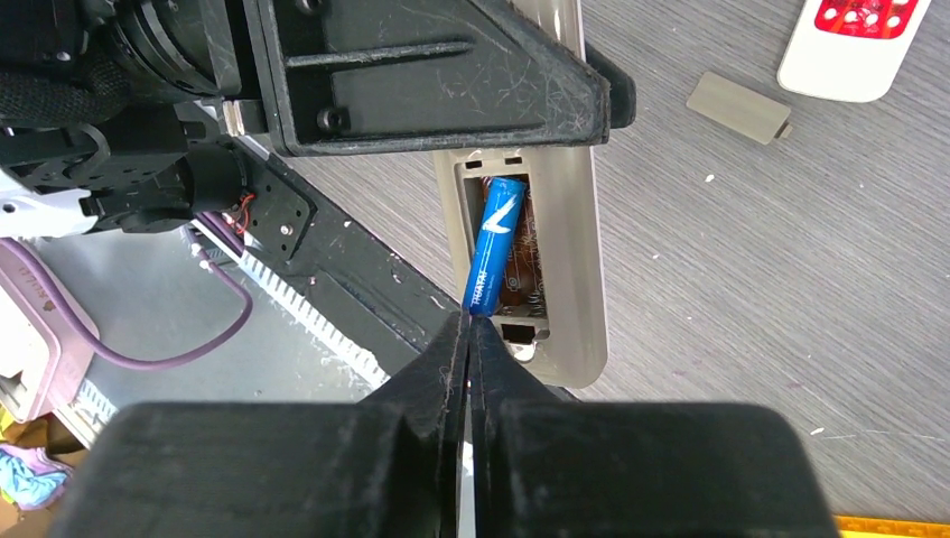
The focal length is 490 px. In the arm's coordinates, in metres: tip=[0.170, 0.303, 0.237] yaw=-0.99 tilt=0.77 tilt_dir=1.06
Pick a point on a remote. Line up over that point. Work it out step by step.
Remote: at (574, 269)
Where the gripper would land: (600, 235)
Error right in the picture: about 0.031 m (as if seen from straight overhead; perspective puts the point's pixel left of the landing spot)
Error up in the picture: about 0.019 m (as if seen from straight overhead; perspective puts the point's pixel below the landing spot)
Picture right, in the arm's axes = (cos(yaw), sin(yaw)) = (cos(-0.99), sin(-0.99)) = (0.549, -0.836)
Picture up, in the arm's axes = (-sin(yaw), cos(yaw)) = (0.836, 0.549)
Move = error right * picture right + error up * picture up = 0.031 * (0.549, -0.836) + 0.019 * (0.836, 0.549) = (0.033, -0.015) m
New position = tip + move = (0.170, 0.303) + (0.033, -0.015) = (0.203, 0.288) m
Length of the move = sqrt(0.033^2 + (-0.015)^2) = 0.036 m
Lined up before moving (within 0.02 m)? 0.036 >= 0.02, so no
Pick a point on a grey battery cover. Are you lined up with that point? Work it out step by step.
Grey battery cover: at (739, 107)
Where the gripper would land: (600, 235)
Error right in the picture: about 0.081 m
Error up in the picture: about 0.085 m
Picture right, in the arm's axes = (cos(yaw), sin(yaw)) = (cos(-0.99), sin(-0.99)) = (0.549, -0.836)
Picture up, in the arm's axes = (-sin(yaw), cos(yaw)) = (0.836, 0.549)
Move = error right * picture right + error up * picture up = 0.081 * (0.549, -0.836) + 0.085 * (0.836, 0.549) = (0.116, -0.021) m
New position = tip + move = (0.170, 0.303) + (0.116, -0.021) = (0.286, 0.282) m
Length of the move = sqrt(0.116^2 + (-0.021)^2) = 0.118 m
Lined up (within 0.02 m)? 0.118 >= 0.02, so no
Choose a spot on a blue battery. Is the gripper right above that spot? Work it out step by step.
Blue battery: at (495, 240)
Where the gripper would land: (600, 235)
Error right in the picture: about 0.008 m (as if seen from straight overhead; perspective puts the point's pixel left of the landing spot)
Error up in the picture: about 0.027 m
Picture right, in the arm's axes = (cos(yaw), sin(yaw)) = (cos(-0.99), sin(-0.99)) = (0.549, -0.836)
Picture up, in the arm's axes = (-sin(yaw), cos(yaw)) = (0.836, 0.549)
Move = error right * picture right + error up * picture up = 0.008 * (0.549, -0.836) + 0.027 * (0.836, 0.549) = (0.027, 0.008) m
New position = tip + move = (0.170, 0.303) + (0.027, 0.008) = (0.197, 0.311) m
Length of the move = sqrt(0.027^2 + 0.008^2) = 0.028 m
Lined up (within 0.02 m)? 0.028 >= 0.02, so no
